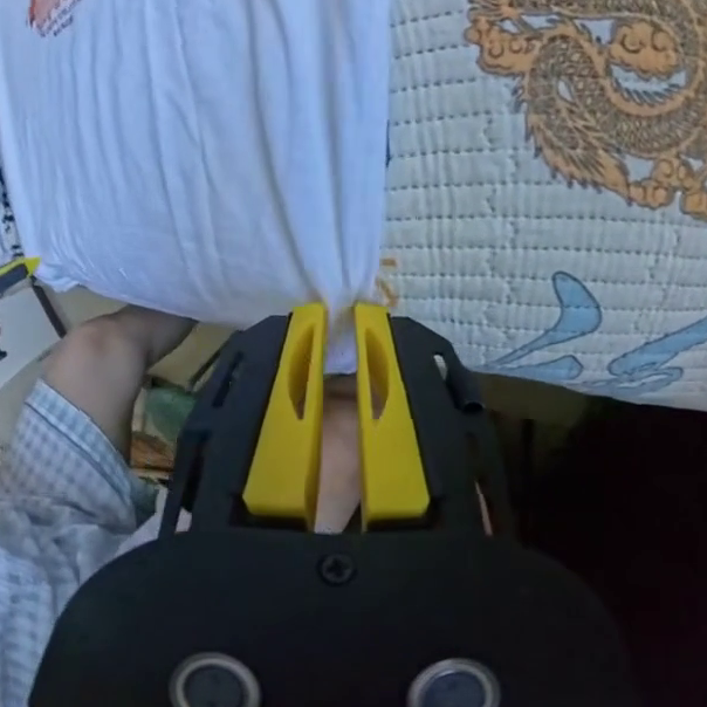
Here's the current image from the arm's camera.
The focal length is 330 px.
* **distance from camera to the surface at (180, 40):** 12.8 centimetres.
* **the surface at (269, 82)-the surface at (87, 187) closer to camera:** The surface at (269, 82).
* **depth at the surface at (540, 172):** 11.6 centimetres.
